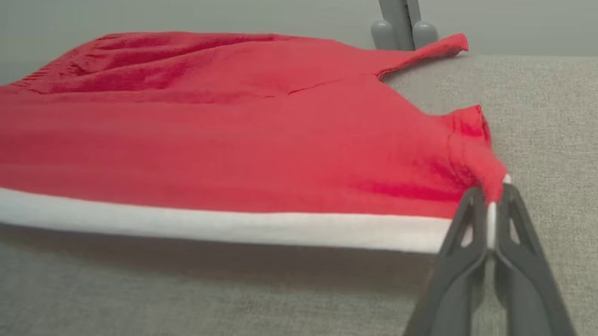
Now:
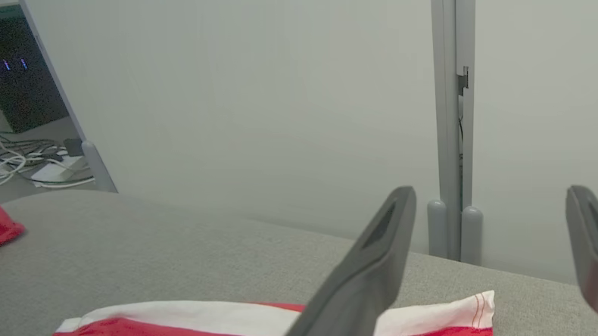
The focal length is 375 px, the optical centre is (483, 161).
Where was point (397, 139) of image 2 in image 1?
out of view
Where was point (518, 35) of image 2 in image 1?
out of view
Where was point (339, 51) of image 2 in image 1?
out of view
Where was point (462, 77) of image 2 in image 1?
out of view
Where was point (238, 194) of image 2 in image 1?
hidden
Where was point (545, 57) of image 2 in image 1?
out of view
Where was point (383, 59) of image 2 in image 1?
out of view
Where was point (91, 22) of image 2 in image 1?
out of view
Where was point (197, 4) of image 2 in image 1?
out of view
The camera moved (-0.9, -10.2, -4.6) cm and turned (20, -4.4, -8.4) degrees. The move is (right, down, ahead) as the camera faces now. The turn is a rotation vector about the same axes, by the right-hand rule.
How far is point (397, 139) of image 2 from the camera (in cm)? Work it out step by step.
Match in image 1: out of view, so can't triangulate
Estimated depth ≈ 68.2 cm
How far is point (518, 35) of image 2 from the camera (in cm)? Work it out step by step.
Match in image 1: out of view, so can't triangulate
Estimated depth ≈ 54.5 cm
